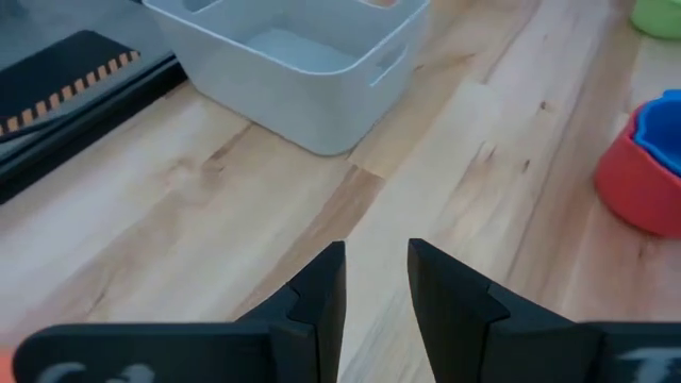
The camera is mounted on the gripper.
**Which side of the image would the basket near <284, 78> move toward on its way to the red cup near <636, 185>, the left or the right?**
right

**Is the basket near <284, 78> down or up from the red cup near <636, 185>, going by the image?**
up

